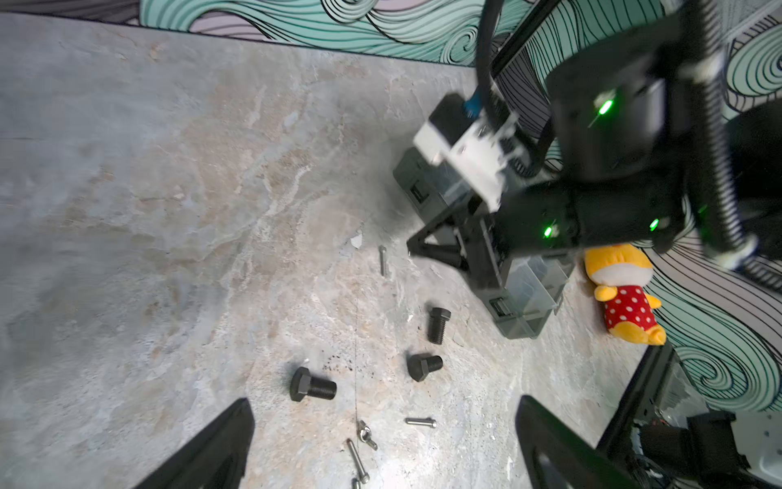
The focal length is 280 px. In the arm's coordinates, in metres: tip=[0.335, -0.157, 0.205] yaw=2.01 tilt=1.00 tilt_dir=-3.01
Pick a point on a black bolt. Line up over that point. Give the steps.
Black bolt: at (305, 384)
Where the gripper would land: (300, 398)
Gap right in the image: about 0.003 m
Gap up in the image: about 0.011 m
Image right, in the arm's axes = (cos(yaw), sin(yaw)) = (cos(2.01), sin(2.01)) = (-0.425, 0.905)
Image up, in the arm's axes = (-sin(yaw), cos(yaw)) = (-0.905, -0.425)
Move = gap right * image right + gap up * image up = 0.003 * (-0.425, 0.905) + 0.011 * (-0.905, -0.425) = (-0.011, -0.002) m
New position = tip + move = (0.335, -0.157) + (-0.011, -0.002) = (0.324, -0.159) m
Length of the move = sqrt((-0.011)^2 + (-0.002)^2) = 0.011 m
Lined up before moving (within 0.02 m)? 0.011 < 0.02, so yes
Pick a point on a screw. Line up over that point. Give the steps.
Screw: at (422, 364)
Where the gripper would land: (300, 398)
Gap right in the image: about 0.125 m
Gap up in the image: about 0.031 m
Image right, in the arm's axes = (cos(yaw), sin(yaw)) = (cos(2.01), sin(2.01)) = (-0.425, 0.905)
Image up, in the arm's axes = (-sin(yaw), cos(yaw)) = (-0.905, -0.425)
Move = gap right * image right + gap up * image up = 0.125 * (-0.425, 0.905) + 0.031 * (-0.905, -0.425) = (-0.081, 0.100) m
New position = tip + move = (0.335, -0.157) + (-0.081, 0.100) = (0.254, -0.057) m
Length of the move = sqrt((-0.081)^2 + 0.100^2) = 0.129 m
Lined up before moving (within 0.02 m)? 0.129 >= 0.02, so no
